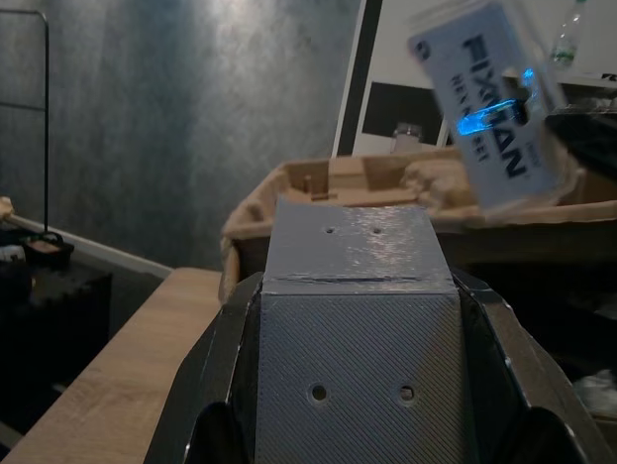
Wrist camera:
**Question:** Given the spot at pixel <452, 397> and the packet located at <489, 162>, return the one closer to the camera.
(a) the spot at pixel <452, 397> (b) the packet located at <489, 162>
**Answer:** (a) the spot at pixel <452, 397>

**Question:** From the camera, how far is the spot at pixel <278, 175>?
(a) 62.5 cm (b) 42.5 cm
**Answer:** (b) 42.5 cm

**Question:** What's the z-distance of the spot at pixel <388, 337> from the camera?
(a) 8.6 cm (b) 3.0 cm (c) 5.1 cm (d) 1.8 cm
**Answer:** (a) 8.6 cm

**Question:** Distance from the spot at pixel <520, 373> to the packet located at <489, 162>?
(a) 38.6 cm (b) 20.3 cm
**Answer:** (b) 20.3 cm

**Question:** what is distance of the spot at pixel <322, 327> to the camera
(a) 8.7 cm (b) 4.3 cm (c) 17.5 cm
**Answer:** (a) 8.7 cm

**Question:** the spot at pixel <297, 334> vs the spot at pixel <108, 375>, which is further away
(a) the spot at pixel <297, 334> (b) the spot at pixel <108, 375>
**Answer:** (b) the spot at pixel <108, 375>

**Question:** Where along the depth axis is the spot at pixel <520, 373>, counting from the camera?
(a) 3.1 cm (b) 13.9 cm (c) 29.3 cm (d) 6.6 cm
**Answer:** (d) 6.6 cm

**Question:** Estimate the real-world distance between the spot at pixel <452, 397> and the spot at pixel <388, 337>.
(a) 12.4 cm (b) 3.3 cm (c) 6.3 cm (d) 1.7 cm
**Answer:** (d) 1.7 cm

